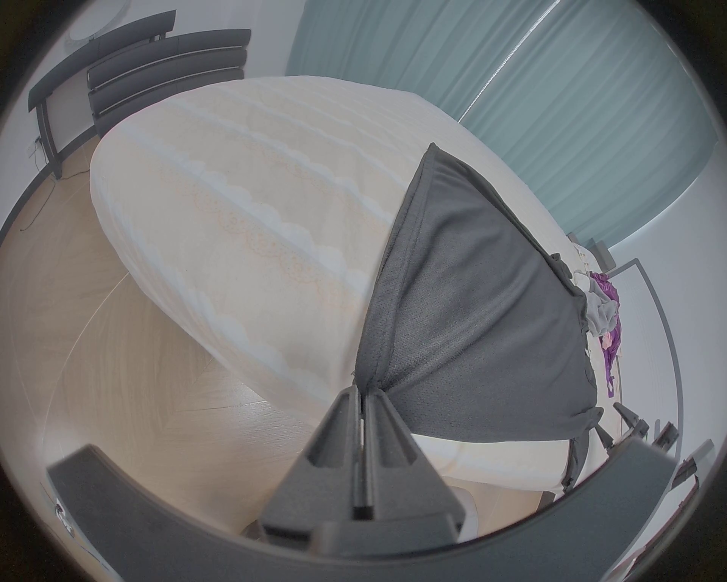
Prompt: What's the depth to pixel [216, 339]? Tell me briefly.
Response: Estimated at 11.0 cm.

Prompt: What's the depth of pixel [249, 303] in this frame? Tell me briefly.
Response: Roughly 10.5 cm from the viewpoint.

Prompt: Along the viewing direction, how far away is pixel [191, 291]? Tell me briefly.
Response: It's 10.1 cm away.

